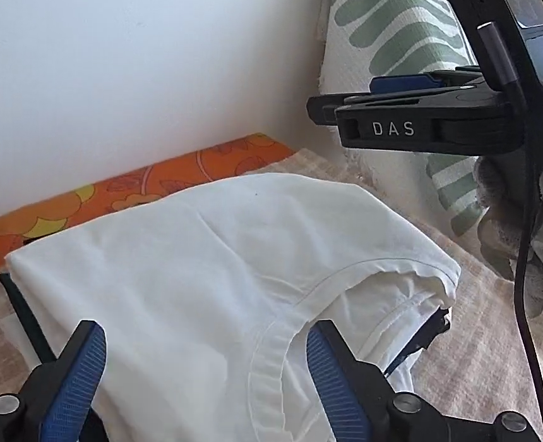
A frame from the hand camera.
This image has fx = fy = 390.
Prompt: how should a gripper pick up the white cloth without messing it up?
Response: pinch an edge gently, lift slowly

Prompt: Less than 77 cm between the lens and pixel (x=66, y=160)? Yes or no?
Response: Yes.

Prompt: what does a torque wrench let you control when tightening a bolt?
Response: how much turning force is applied

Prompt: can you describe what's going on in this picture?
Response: a white piece of fabric lies loosely folded on a beige cloth surface, with orange patterned fabric behind it and a white and green patterned fabric off to the right. a black gripper device reaches in from the upper right, and dark gripper fingers show along the bottom edge. the wall behind is plain and pale.

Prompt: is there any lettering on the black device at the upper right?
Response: yes, it has white letters on its side.

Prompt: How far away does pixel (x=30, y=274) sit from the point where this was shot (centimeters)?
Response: Approx. 18.9 cm.

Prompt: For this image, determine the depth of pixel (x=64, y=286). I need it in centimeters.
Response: Approx. 18.9 cm.

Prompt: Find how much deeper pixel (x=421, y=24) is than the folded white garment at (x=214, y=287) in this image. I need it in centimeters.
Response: Approx. 25.4 cm.

